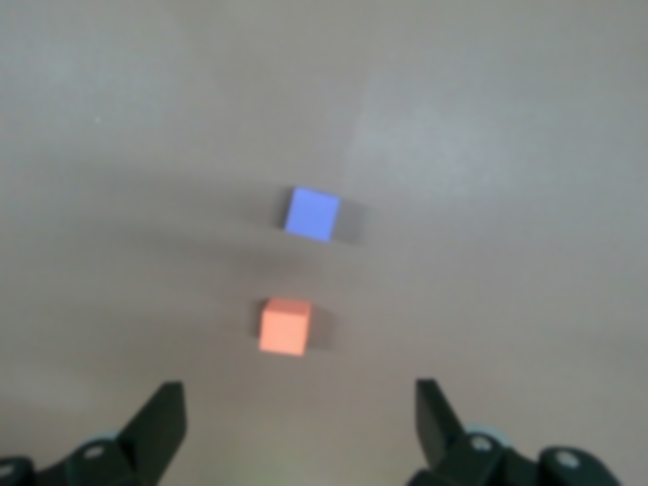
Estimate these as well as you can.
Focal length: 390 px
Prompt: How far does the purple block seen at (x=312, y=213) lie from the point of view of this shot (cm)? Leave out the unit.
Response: 52.4

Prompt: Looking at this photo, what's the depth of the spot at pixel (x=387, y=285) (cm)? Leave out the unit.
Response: 59.7

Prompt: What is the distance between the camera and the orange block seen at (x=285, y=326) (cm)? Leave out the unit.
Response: 55.6

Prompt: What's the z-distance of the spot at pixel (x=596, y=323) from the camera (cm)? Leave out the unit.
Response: 58.7

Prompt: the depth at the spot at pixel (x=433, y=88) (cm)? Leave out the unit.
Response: 53.8

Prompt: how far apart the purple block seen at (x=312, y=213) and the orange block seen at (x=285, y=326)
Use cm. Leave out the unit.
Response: 16.6

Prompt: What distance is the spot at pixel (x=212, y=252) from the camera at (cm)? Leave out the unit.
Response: 60.3

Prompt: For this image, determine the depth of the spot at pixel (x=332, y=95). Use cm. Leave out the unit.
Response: 54.8

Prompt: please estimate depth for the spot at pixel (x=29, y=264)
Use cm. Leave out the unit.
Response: 62.5

